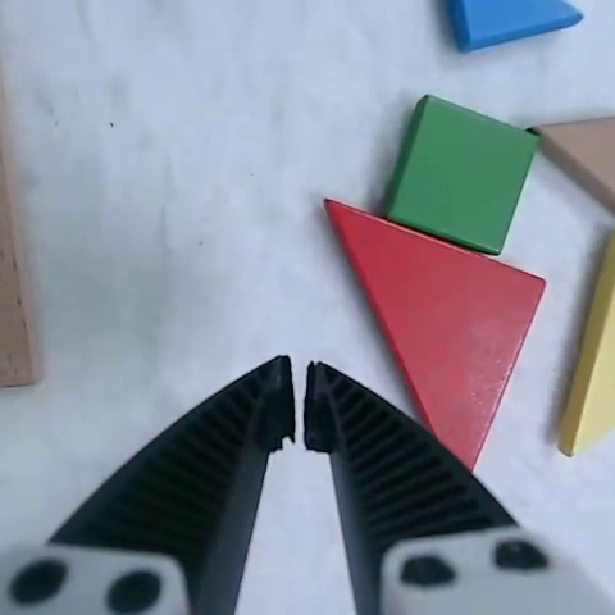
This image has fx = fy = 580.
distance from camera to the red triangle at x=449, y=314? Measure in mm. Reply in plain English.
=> From where the picture was taken, the red triangle at x=449, y=314 is about 165 millimetres away.
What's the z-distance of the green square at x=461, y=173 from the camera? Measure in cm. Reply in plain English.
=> The camera is separated from the green square at x=461, y=173 by 16.1 centimetres.
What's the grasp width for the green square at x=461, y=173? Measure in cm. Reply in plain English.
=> From the image, the width of the green square at x=461, y=173 is estimated at 3.6 centimetres.
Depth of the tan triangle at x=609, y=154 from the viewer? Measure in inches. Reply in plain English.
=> Along the camera's viewing axis, the tan triangle at x=609, y=154 is 6.6 inches out.
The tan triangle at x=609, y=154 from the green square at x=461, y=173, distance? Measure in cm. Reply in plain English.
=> From the tan triangle at x=609, y=154 to the green square at x=461, y=173 it is 4.5 centimetres.
